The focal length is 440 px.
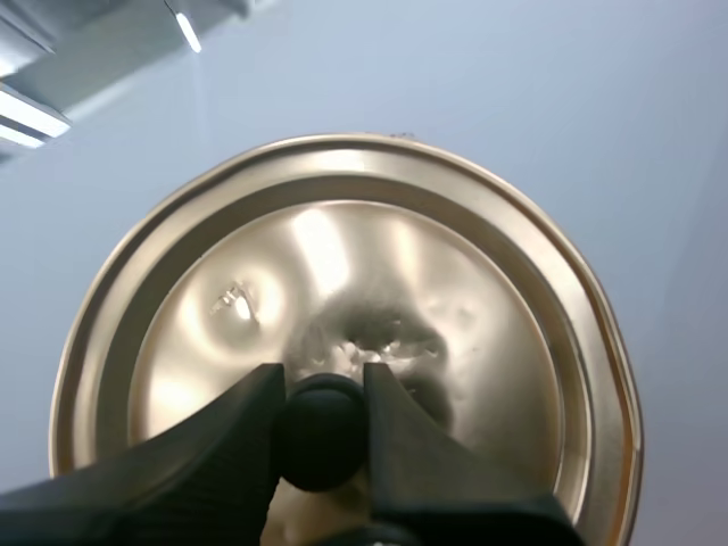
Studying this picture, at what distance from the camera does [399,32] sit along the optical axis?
388mm

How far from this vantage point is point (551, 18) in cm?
39.8

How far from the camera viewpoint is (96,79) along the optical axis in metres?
0.721

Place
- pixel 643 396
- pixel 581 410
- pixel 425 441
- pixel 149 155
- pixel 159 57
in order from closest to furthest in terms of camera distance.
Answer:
pixel 425 441 → pixel 581 410 → pixel 149 155 → pixel 643 396 → pixel 159 57

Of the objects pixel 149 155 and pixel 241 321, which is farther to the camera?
pixel 149 155

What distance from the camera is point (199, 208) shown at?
5.95 inches

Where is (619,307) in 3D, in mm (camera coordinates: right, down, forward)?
(248, 36, 441)

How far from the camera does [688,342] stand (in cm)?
45.6

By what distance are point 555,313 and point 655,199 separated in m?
0.375

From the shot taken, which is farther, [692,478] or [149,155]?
[692,478]

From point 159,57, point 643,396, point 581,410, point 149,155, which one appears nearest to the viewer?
point 581,410

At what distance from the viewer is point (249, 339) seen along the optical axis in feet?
0.498

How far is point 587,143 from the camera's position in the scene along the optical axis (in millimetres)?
414

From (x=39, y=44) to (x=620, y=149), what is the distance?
0.762m

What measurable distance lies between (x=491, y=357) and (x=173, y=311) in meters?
0.111

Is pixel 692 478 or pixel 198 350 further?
pixel 692 478

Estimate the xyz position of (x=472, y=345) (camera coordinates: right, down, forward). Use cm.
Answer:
(3.4, 2.5, 14.8)

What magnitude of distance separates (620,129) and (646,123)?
29 millimetres

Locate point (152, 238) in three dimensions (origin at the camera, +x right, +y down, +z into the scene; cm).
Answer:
(-7.5, -1.1, 15.0)

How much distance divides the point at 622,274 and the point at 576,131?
0.149 m

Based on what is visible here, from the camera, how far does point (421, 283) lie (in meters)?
0.152

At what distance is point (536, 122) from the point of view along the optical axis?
0.404 meters

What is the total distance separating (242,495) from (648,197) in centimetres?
47.0
